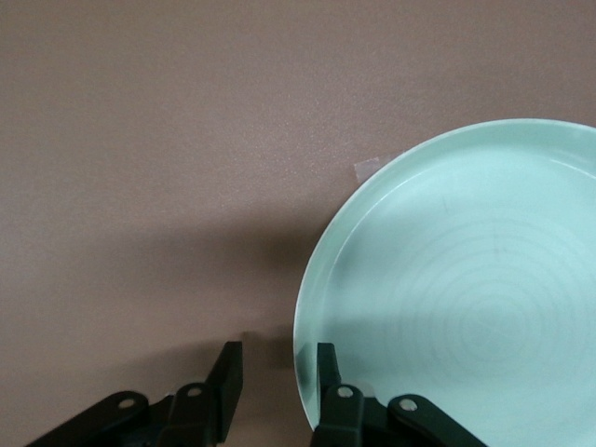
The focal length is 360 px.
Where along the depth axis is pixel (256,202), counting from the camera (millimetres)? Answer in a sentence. From the lens, pixel (256,202) is about 163 millimetres away.
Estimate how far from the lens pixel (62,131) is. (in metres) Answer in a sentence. Pixel (62,131) is at a depth of 0.163 metres.
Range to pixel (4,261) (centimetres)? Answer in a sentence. The distance from the camera to pixel (4,261) is 16.7 centimetres.
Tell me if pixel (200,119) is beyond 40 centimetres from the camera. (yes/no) No.
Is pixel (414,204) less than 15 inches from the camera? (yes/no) Yes.
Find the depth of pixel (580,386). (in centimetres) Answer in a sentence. The distance between the lens and pixel (580,386) is 16.4 centimetres.
